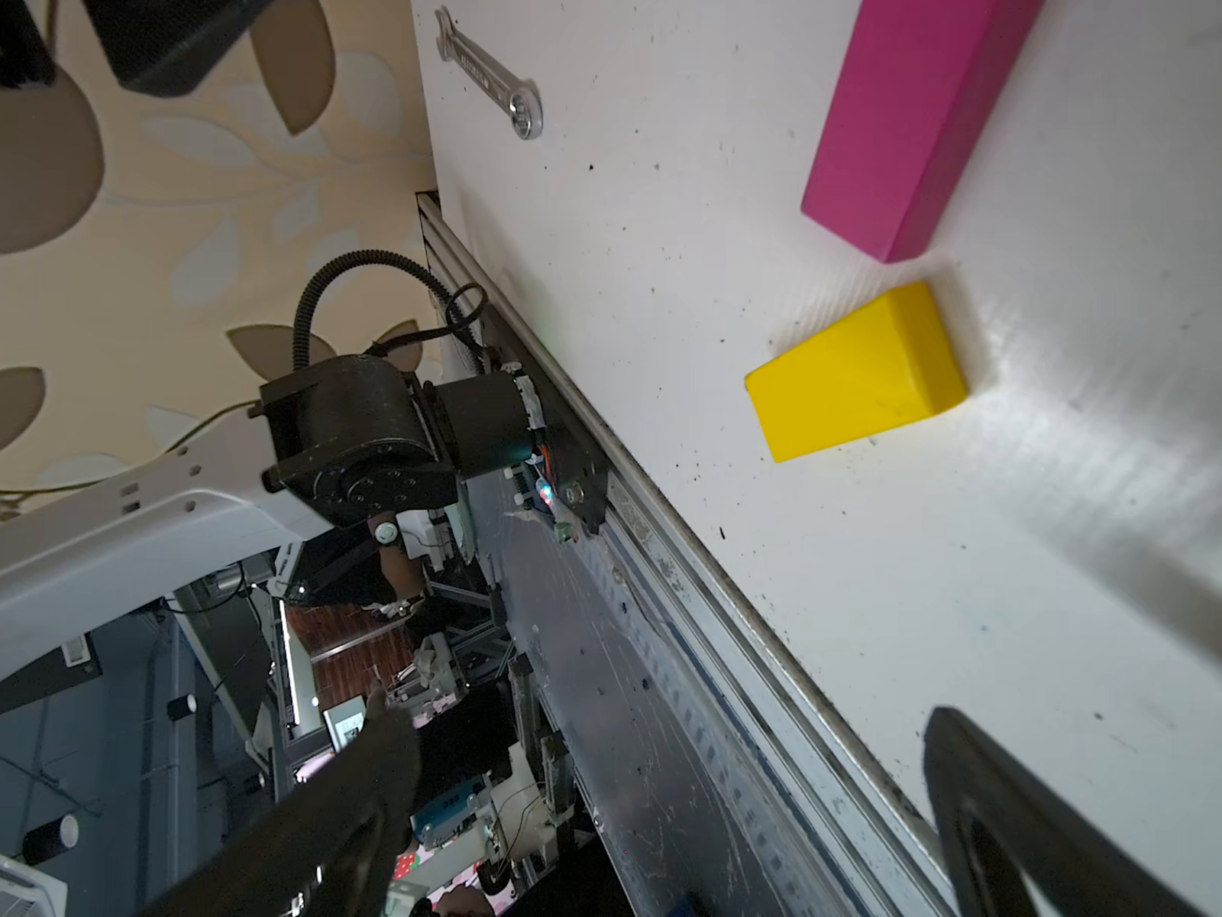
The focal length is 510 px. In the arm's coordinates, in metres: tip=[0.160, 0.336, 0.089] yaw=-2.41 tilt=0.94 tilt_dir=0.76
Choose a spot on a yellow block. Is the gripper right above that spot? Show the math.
Yellow block: pixel (874, 374)
Where the gripper would land: (914, 565)
Error right in the picture: about -0.016 m
Error up in the picture: about 0.048 m
Picture right, in the arm's axes = (cos(yaw), sin(yaw)) = (cos(-2.41), sin(-2.41)) = (-0.744, -0.668)
Picture up, in the arm's axes = (-sin(yaw), cos(yaw)) = (0.668, -0.744)
Move = error right * picture right + error up * picture up = -0.016 * (-0.744, -0.668) + 0.048 * (0.668, -0.744) = (0.044, -0.025) m
Target = tip + move = (0.160, 0.336) + (0.044, -0.025) = (0.204, 0.311) m
Distance to move = sqrt(0.044^2 + (-0.025)^2) = 0.051 m
Lined up (within 0.02 m)? 0.051 >= 0.02, so no
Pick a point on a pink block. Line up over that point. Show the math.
Pink block: pixel (930, 52)
Where the gripper would land: (914, 565)
Error right in the picture: about -0.016 m (as if seen from straight overhead; perspective puts the point's pixel right of the landing spot)
Error up in the picture: about 0.106 m
Picture right, in the arm's axes = (cos(yaw), sin(yaw)) = (cos(-2.41), sin(-2.41)) = (-0.744, -0.668)
Picture up, in the arm's axes = (-sin(yaw), cos(yaw)) = (0.668, -0.744)
Move = error right * picture right + error up * picture up = -0.016 * (-0.744, -0.668) + 0.106 * (0.668, -0.744) = (0.083, -0.068) m
Target = tip + move = (0.160, 0.336) + (0.083, -0.068) = (0.243, 0.268) m
Distance to move = sqrt(0.083^2 + (-0.068)^2) = 0.107 m
Lined up before the move (within 0.02 m)? 0.107 >= 0.02, so no
